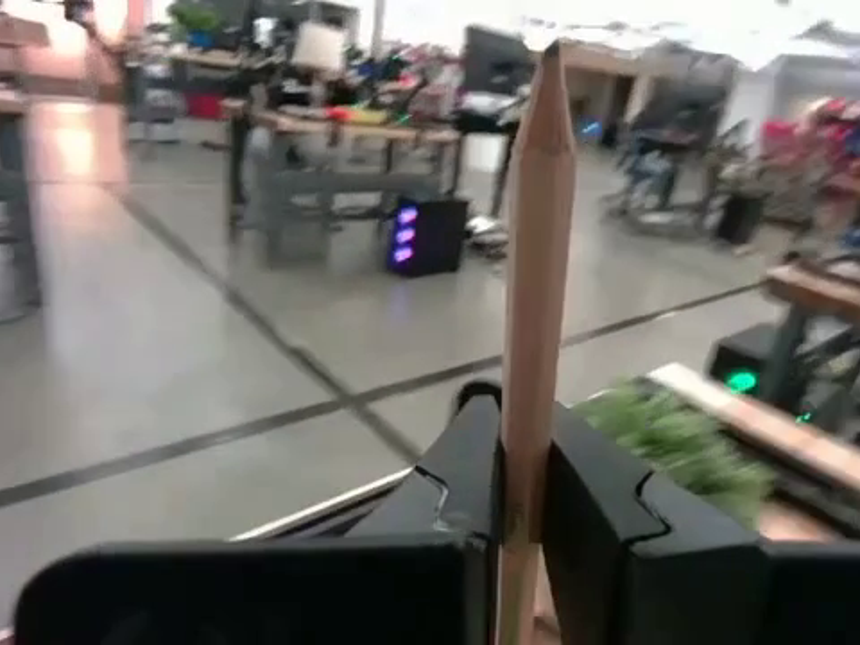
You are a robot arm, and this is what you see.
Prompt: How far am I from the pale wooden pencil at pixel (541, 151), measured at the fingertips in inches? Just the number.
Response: 2.3

